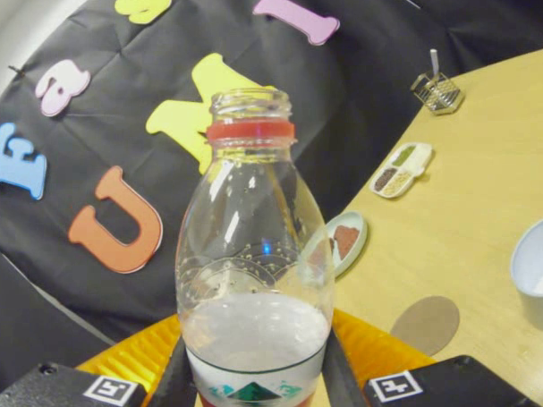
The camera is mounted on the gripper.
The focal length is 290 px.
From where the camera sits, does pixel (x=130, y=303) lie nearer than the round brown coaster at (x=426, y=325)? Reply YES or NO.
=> NO.
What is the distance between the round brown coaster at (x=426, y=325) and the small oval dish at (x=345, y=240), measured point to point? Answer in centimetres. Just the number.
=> 31.8
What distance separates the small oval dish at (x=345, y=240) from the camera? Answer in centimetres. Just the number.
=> 59.4
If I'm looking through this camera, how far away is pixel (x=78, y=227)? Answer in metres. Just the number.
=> 0.780
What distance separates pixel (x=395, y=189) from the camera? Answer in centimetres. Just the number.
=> 60.0
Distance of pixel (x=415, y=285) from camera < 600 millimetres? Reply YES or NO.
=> YES.
